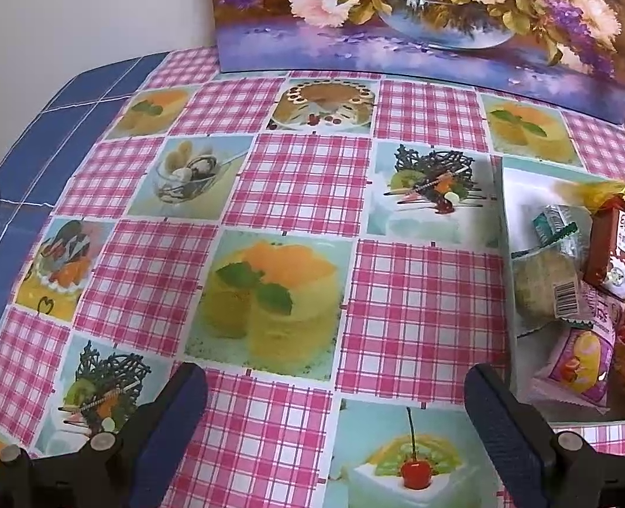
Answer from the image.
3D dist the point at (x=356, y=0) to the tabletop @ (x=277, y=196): 10.9 in.
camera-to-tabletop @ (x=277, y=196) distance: 12.9 in.
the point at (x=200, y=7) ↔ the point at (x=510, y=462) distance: 26.8 in.
